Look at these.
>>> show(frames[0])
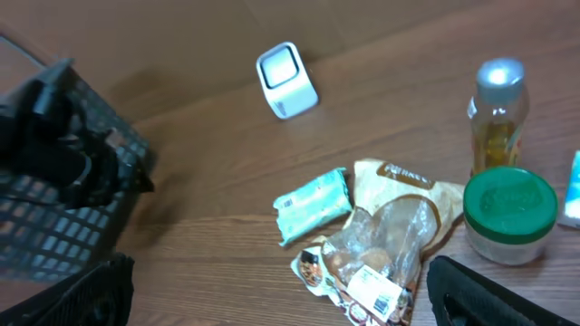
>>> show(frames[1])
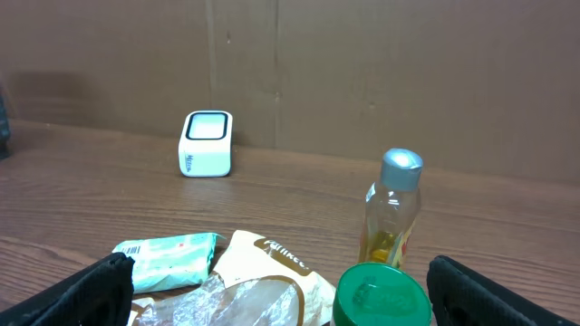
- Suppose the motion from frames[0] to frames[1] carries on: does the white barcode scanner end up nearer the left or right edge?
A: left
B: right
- A
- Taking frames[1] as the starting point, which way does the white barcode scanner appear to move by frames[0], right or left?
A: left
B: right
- B
